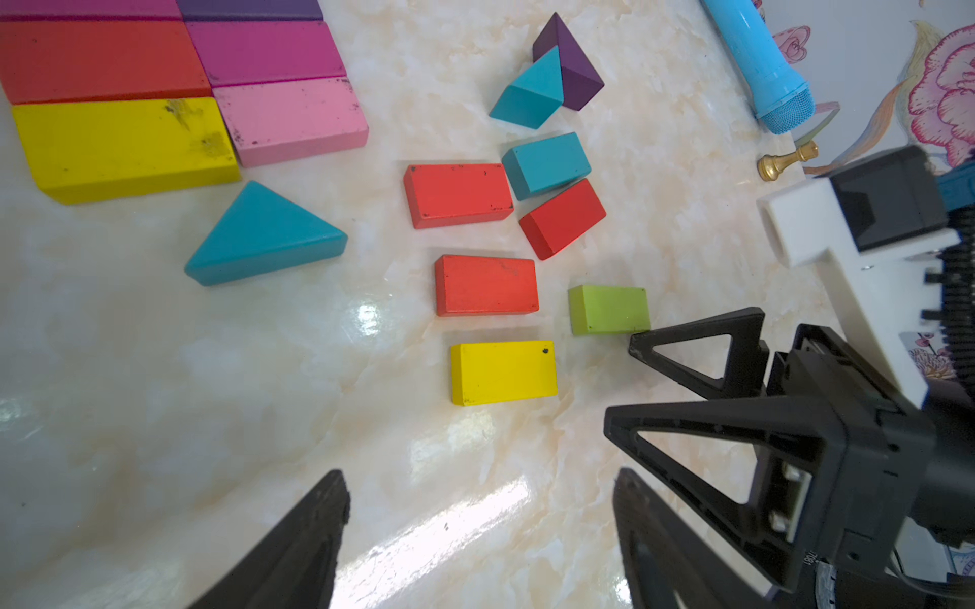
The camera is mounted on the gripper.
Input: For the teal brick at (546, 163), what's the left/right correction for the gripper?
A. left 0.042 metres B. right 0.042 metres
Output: B.
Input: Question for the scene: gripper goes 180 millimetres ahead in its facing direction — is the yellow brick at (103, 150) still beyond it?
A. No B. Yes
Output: A.
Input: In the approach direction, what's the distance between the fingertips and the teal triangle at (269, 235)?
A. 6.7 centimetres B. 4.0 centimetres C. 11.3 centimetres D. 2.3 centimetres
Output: A.
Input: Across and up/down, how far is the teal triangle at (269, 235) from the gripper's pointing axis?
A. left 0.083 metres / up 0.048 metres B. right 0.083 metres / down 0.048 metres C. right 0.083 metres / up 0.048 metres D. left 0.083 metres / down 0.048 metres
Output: A.
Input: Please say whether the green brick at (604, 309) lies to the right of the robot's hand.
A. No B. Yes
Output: B.
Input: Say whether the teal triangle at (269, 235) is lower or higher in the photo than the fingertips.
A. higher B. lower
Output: A.
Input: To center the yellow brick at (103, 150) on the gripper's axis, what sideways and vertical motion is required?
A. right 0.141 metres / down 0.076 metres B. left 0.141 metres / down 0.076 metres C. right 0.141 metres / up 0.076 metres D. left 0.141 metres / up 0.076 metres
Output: D.
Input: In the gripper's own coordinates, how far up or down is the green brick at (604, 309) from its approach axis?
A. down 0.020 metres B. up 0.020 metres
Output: A.
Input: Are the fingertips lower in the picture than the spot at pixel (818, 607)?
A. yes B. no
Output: B.
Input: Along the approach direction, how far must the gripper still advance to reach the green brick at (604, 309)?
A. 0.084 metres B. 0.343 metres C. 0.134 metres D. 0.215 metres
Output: C.
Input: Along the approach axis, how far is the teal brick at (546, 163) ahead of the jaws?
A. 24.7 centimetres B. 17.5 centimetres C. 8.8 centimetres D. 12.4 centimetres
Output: B.
